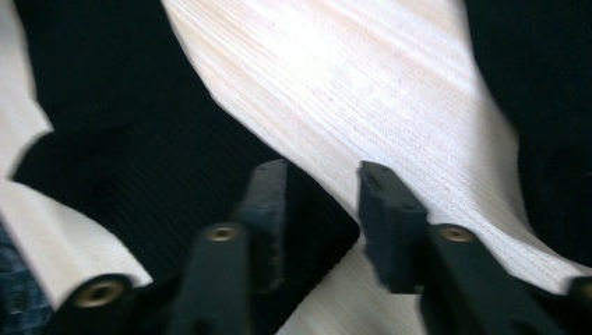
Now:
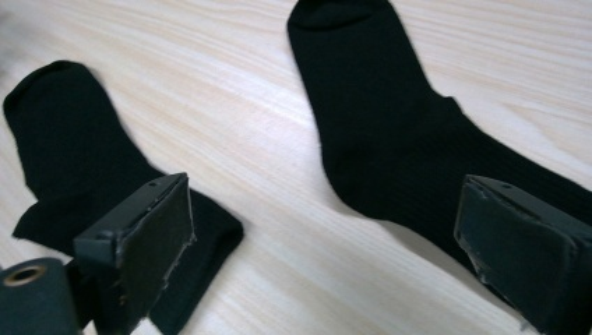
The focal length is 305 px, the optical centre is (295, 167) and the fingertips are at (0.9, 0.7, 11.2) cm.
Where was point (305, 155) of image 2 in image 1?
[459, 135]
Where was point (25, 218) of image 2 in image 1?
[33, 154]
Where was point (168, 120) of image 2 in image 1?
[243, 41]
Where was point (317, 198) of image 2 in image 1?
[477, 208]
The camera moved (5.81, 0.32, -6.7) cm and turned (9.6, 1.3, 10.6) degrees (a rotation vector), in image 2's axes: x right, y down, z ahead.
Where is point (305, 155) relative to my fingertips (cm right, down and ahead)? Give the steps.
Match in image 1: (459, 135)
Lens distortion: small
Without the rotation = (459, 135) rotated by (-9.6, -1.3, -10.6) degrees = (445, 158)
Disparity in x = 445 - 305 = 140 px
Pixels from centre = 445 - 295 = 150 px
Depth = (focal length * move right - pixels from centre * move ahead) / disparity = (305 * 5.81 - 150 * (-6.7)) / 140 = (1772.05 - (-1005)) / 140 = 2777.05 / 140 = 19.8 cm
Right of the camera = (x - centre x) * depth / focal length = (305 - 295) * 19.8 / 305 = 0.6 cm
Down from the camera = (y - centre y) * depth / focal length = (155 - 167) * 19.8 / 305 = -0.8 cm
Offset = (right, down, depth) - fingertips = (0.6, -0.8, 19.8) - (0.9, 0.7, 11.2) = (-0.3, -1.5, 8.6) cm
Would the fingertips close on that exact spot? no
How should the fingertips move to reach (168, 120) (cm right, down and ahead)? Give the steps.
Match in image 1: (243, 41)
Lens distortion: small
Without the rotation = (243, 41) rotated by (-9.6, -1.3, -10.6) degrees = (222, 108)
Disparity in x = 222 - 168 = 54 px
Pixels from centre = 222 - 295 = -73 px
Depth = (focal length * move right - pixels from centre * move ahead) / disparity = (305 * 5.81 - (-73) * (-6.7)) / 54 = (1772.05 - 489.1) / 54 = 1282.95 / 54 = 23.8 cm
Right of the camera = (x - centre x) * depth / focal length = (168 - 295) * 23.8 / 305 = -9.9 cm
Down from the camera = (y - centre y) * depth / focal length = (120 - 167) * 23.8 / 305 = -3.7 cm
Offset = (right, down, depth) - fingertips = (-9.9, -3.7, 23.8) - (0.9, 0.7, 11.2) = (-10.8, -4.4, 12.6) cm
Would the fingertips close on that exact spot? no
